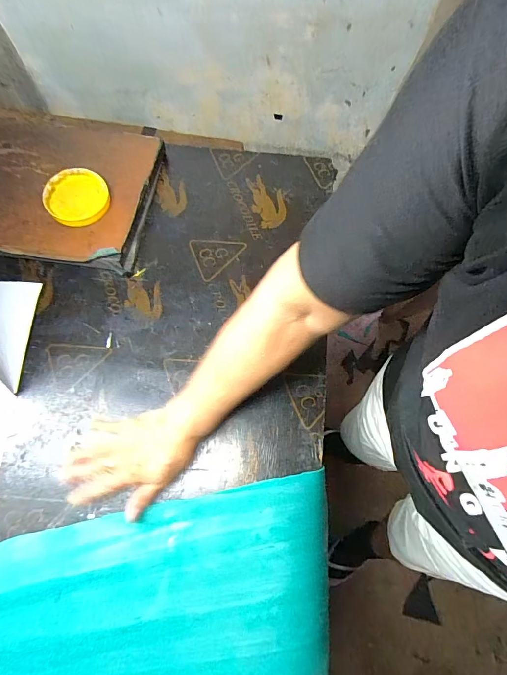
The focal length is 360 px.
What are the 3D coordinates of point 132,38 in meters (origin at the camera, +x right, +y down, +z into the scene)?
(-0.318, -0.785, 0.905)

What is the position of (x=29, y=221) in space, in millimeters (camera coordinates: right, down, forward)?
(-347, -181, 539)

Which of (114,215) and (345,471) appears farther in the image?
(345,471)

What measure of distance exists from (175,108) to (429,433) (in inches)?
45.50

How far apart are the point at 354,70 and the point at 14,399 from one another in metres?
1.012

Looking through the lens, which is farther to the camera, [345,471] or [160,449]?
[345,471]

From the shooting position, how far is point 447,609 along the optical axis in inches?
41.86

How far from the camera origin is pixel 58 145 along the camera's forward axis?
23.35 inches

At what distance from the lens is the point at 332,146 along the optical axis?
3.608 ft

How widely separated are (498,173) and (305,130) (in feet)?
3.520

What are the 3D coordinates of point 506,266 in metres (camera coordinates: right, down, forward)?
(0.110, -0.031, 0.156)

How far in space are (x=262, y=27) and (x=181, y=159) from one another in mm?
466

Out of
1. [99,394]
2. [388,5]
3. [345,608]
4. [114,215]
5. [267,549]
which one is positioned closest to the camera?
[267,549]

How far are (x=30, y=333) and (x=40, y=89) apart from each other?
97.0 centimetres

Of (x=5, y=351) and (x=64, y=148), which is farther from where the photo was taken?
(x=64, y=148)

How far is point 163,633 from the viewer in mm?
390

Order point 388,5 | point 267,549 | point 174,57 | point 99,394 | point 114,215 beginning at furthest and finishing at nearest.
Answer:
point 174,57 → point 388,5 → point 114,215 → point 99,394 → point 267,549

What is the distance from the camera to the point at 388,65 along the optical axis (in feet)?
2.768

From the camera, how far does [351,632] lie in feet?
3.453

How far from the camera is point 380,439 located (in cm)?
58.9

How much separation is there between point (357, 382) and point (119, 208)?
93.1 cm

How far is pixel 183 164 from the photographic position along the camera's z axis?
60.0cm

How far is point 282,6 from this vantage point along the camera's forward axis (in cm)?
78.4
